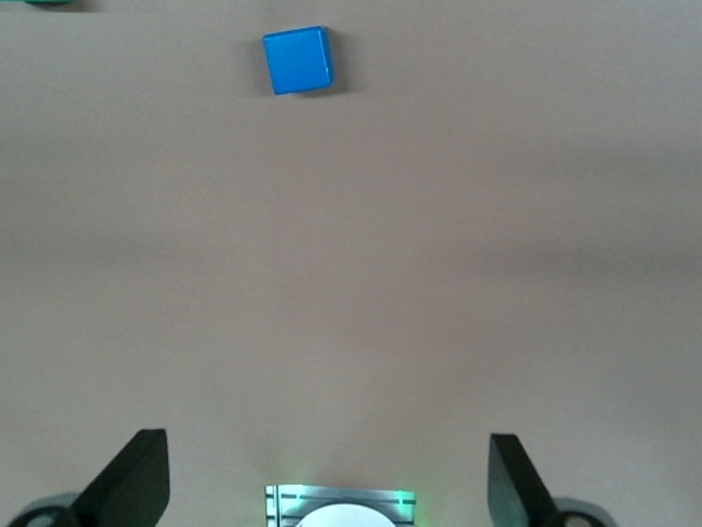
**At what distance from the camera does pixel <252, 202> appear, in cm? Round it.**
Approximately 56 cm.

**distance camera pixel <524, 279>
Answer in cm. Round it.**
57 cm, roughly.

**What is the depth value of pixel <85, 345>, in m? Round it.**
I'd say 0.64 m.

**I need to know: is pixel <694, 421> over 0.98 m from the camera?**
nope

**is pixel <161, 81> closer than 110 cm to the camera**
yep

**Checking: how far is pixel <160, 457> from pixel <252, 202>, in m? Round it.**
~0.43 m

